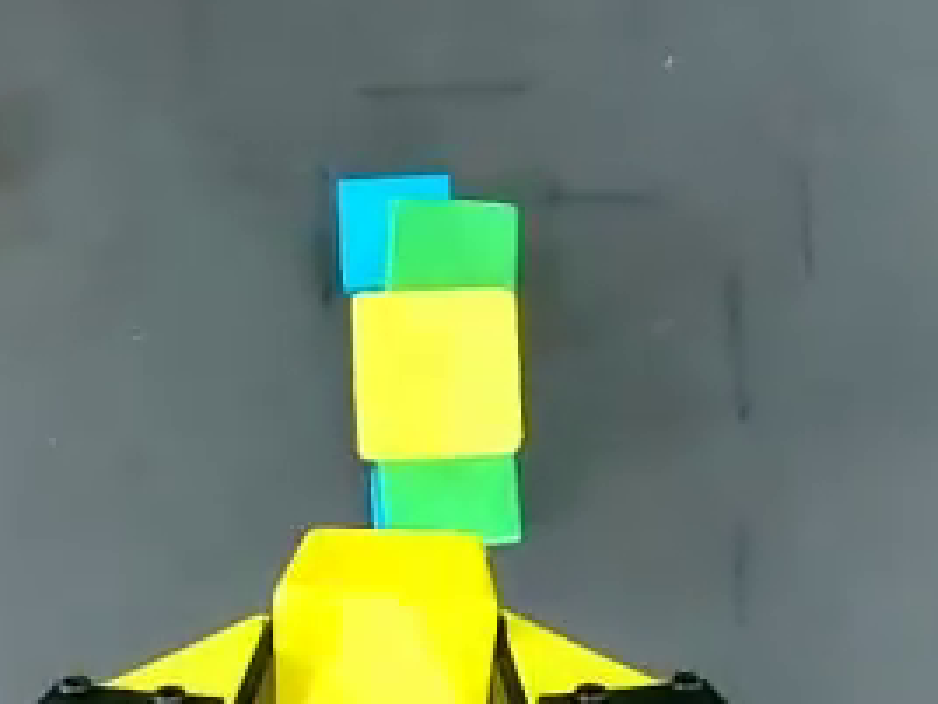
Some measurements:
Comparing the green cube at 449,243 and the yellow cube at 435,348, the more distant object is the green cube.
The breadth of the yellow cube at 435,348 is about 2.9 cm.
